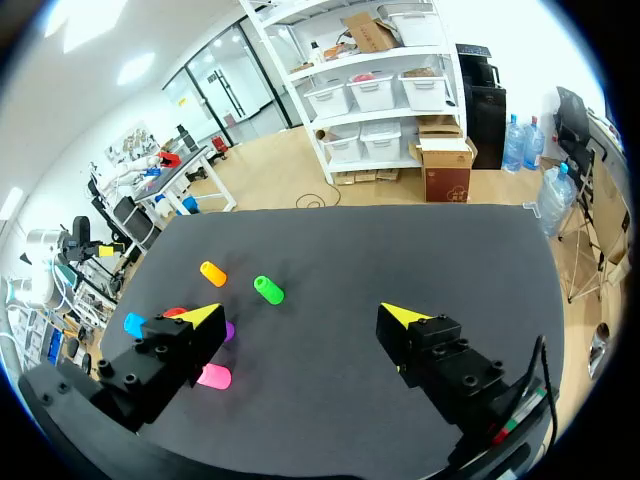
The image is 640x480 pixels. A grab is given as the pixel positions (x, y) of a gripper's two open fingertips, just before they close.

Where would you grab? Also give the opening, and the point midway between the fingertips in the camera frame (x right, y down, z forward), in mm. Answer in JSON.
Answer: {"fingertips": [[261, 302], [280, 281]], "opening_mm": 47, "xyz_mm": [-59, 93, 325]}

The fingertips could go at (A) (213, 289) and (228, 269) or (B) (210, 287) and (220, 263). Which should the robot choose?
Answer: B

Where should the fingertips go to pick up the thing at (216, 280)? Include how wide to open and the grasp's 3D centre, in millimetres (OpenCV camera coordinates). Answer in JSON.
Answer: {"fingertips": [[207, 284], [222, 265]], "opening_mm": 51, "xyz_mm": [-192, 86, 403]}

